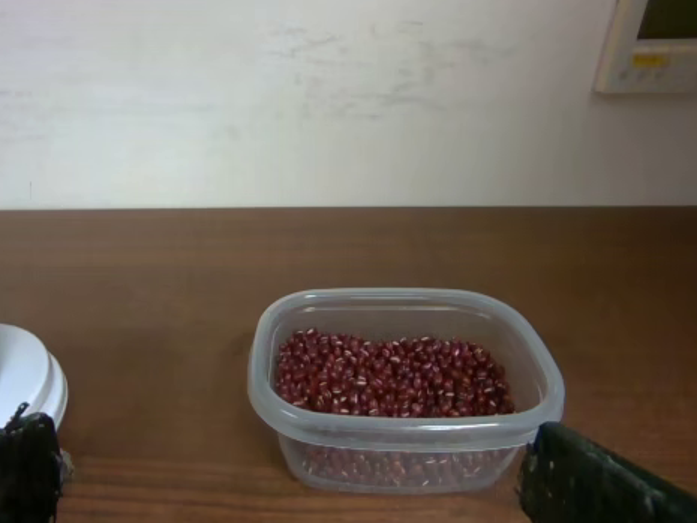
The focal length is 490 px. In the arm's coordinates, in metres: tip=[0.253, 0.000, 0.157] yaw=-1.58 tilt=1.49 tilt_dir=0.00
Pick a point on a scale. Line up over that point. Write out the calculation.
Scale: pixel (26, 378)
Spot straight below the gripper: below the picture
Gap right in the picture ≈ -0.174 m
Gap up in the picture ≈ 0.160 m
Picture right, in the arm's axes = (cos(yaw), sin(yaw)) = (cos(-1.58), sin(-1.58)) = (-0.009, -1.000)
Picture up, in the arm's axes = (-sin(yaw), cos(yaw)) = (1.000, -0.009)
Move = gap right × picture right + gap up × picture up = -0.174 × (-0.009, -1.000) + 0.160 × (1.000, -0.009) = (0.162, 0.173) m
New position = tip + move = (0.253, 0.000) + (0.162, 0.173) = (0.415, 0.173) m
Length of the move = √(0.162² + 0.173²) = 0.237 m
Lined up already (within 0.02 m)? 0.237 ≥ 0.02, so no
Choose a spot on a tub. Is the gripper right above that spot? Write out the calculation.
Tub: pixel (406, 300)
Spot straight below the gripper: below the picture
Gap right in the picture ≈ 0.065 m
Gap up in the picture ≈ 0.197 m
Picture right, in the arm's axes = (cos(yaw), sin(yaw)) = (cos(-1.58), sin(-1.58)) = (-0.009, -1.000)
Picture up, in the arm's axes = (-sin(yaw), cos(yaw)) = (1.000, -0.009)
Move = gap right × picture right + gap up × picture up = 0.065 × (-0.009, -1.000) + 0.197 × (1.000, -0.009) = (0.196, -0.067) m
New position = tip + move = (0.253, 0.000) + (0.196, -0.067) = (0.449, -0.067) m
Length of the move = √(0.196² + (-0.067)²) = 0.207 m
Lined up (within 0.02 m)? 0.207 ≥ 0.02, so no
